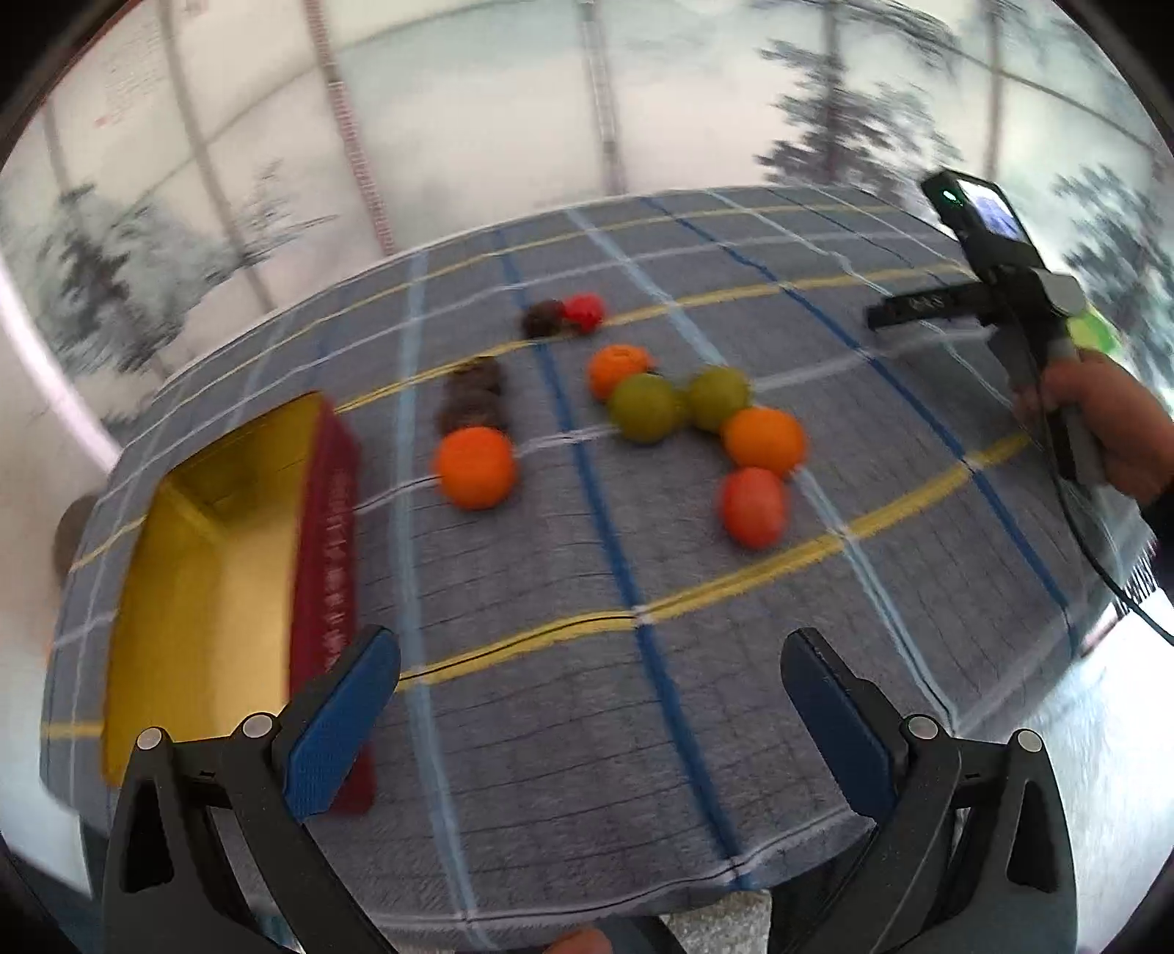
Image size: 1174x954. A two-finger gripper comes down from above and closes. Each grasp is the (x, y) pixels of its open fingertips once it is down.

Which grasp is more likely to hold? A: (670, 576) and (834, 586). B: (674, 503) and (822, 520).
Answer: B

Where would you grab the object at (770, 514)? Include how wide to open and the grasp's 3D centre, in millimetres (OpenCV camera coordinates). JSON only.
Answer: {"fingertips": [[694, 506], [803, 536]], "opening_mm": 52, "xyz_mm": [71, 11, 192]}

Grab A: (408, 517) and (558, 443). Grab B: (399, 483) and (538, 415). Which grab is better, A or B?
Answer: A

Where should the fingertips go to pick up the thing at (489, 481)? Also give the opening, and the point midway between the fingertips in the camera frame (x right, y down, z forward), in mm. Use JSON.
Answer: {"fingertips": [[431, 510], [538, 456]], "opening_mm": 62, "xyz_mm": [-53, -7, 226]}

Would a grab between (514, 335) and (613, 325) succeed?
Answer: Yes

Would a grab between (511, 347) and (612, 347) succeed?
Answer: No

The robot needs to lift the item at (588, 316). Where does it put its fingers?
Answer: [[507, 331], [624, 321]]

